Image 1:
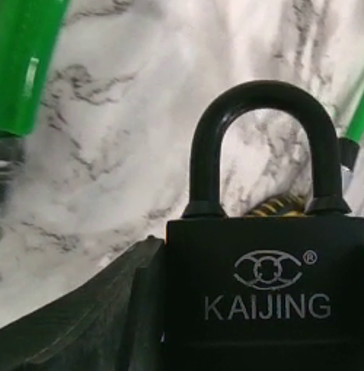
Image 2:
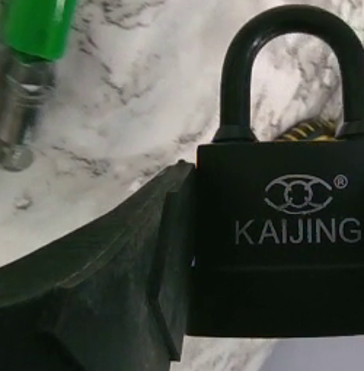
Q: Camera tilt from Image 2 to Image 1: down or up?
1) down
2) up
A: 2
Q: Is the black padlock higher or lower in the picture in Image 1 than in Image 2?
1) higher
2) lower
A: 2
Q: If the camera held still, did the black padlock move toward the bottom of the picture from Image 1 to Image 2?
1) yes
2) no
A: 2
